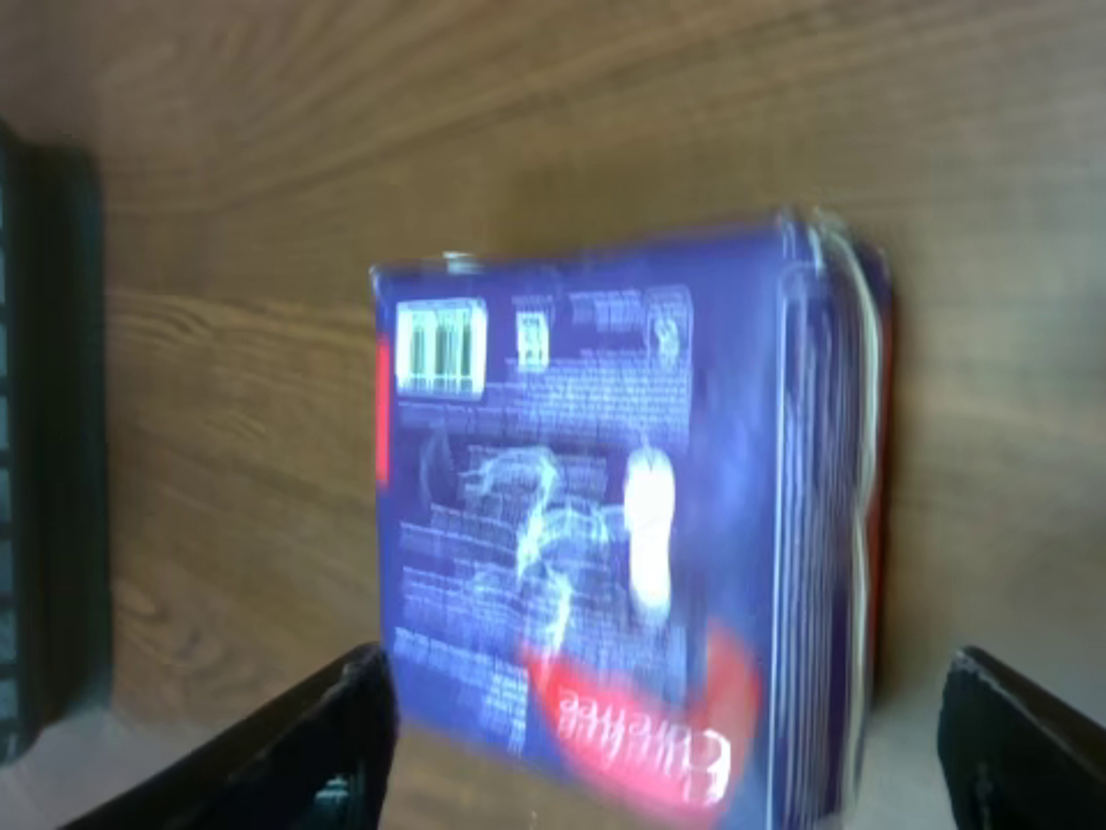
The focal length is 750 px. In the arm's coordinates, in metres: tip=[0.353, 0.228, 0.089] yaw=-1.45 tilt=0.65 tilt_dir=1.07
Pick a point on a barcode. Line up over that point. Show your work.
Barcode: at (443, 326)
Spot straight below the gripper: (805, 589)
Error right in the image ≈ -0.090 m
Error up in the image ≈ 0.049 m
Image right, in the arm's axes = (cos(yaw), sin(yaw)) = (cos(-1.45), sin(-1.45)) = (0.121, -0.993)
Image up, in the arm's axes = (-sin(yaw), cos(yaw)) = (0.993, 0.121)
Move = error right * image right + error up * image up = -0.090 * (0.121, -0.993) + 0.049 * (0.993, 0.121) = (0.038, 0.095) m
Goal = tip + move = (0.353, 0.228) + (0.038, 0.095) = (0.391, 0.323) m
Length of the move = sqrt(0.038^2 + 0.095^2) = 0.102 m
Already lined up (within 0.02 m)? 0.102 >= 0.02, so no
